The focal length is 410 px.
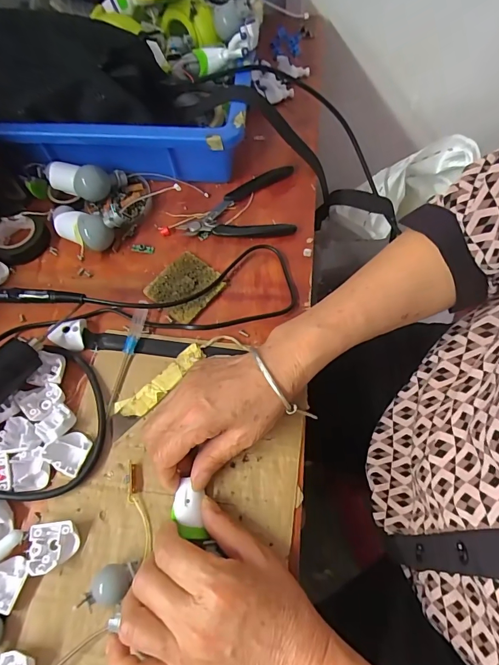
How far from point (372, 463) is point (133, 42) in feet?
1.566

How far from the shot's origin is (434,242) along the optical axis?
31.3cm

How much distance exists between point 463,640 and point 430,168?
1.733 ft

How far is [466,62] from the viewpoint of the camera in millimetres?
715

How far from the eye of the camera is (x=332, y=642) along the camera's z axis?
249 millimetres

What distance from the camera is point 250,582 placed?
0.248m

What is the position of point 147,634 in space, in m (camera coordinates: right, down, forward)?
(-0.060, 0.176, 0.237)

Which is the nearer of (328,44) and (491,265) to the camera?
(491,265)

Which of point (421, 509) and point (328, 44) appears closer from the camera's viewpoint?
point (421, 509)

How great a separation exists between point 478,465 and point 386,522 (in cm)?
14.3

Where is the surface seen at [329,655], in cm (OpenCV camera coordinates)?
(4.8, 19.3, 24.3)

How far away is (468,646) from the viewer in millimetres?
254

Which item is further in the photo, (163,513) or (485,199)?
(163,513)

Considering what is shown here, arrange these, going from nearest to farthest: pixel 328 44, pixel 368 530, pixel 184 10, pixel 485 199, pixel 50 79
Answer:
pixel 485 199 → pixel 50 79 → pixel 184 10 → pixel 328 44 → pixel 368 530

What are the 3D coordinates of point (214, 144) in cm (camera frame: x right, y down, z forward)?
(-3.4, -18.5, 39.9)

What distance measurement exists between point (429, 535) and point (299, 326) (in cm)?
18.3

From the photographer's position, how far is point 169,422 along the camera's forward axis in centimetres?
30.0

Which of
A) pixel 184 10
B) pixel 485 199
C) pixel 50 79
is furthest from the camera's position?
pixel 184 10

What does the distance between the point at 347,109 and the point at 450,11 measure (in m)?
0.197

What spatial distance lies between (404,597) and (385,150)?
0.786 m

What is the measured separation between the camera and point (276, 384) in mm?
293

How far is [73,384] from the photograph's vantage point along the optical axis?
0.374 metres

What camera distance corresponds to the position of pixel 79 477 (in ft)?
1.068
